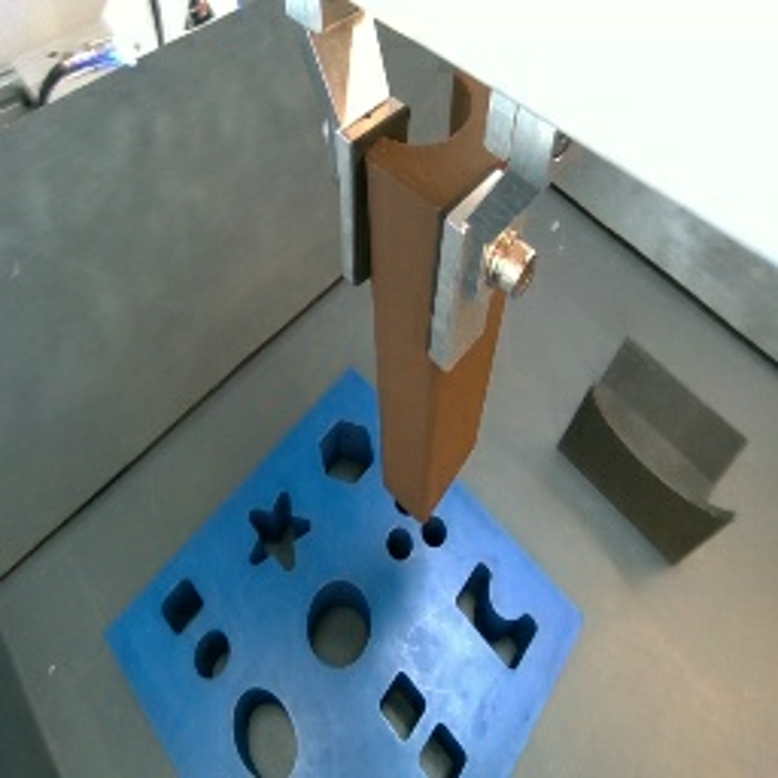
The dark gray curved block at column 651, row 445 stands 0.066 m high.
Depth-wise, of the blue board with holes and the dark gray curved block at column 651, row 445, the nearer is the blue board with holes.
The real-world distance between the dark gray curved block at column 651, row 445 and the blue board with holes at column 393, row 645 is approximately 0.290 m.
